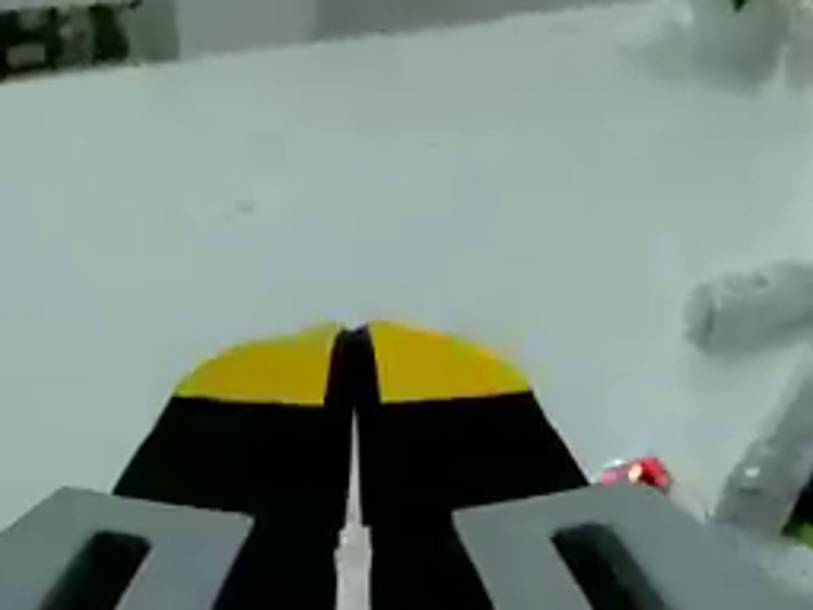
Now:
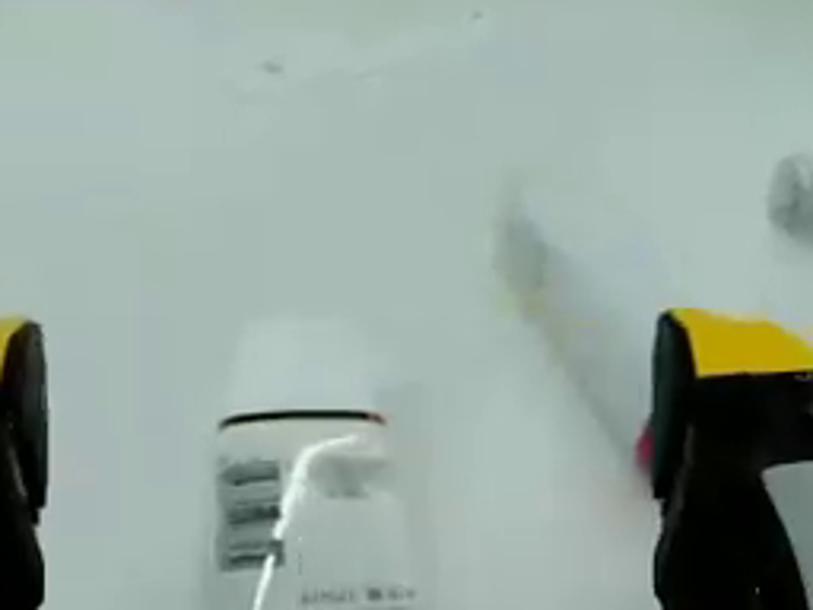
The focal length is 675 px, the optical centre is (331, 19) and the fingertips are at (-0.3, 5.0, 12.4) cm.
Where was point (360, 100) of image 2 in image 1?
[326, 239]
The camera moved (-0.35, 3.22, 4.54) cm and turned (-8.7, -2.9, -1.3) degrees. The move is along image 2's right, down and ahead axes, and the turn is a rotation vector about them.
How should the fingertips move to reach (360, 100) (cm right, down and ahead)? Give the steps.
Same point in image 1: (326, 239)
Lens distortion: too large to triangulate
Depth by eye ≈ 39.0 cm
Right of the camera = (x − centre x) × depth ÷ focal length = (360 − 331) × 39.0 ÷ 675 = 1.7 cm
Down from the camera = (y − centre y) × depth ÷ focal length = (100 − 19) × 39.0 ÷ 675 = 4.7 cm
From the fingertips = (right, down, depth) − fingertips = (1.7, 4.7, 39.0) − (-0.3, 5.0, 12.4) = (2.0, -0.3, 26.6) cm
Is that point where the fingertips would close? no
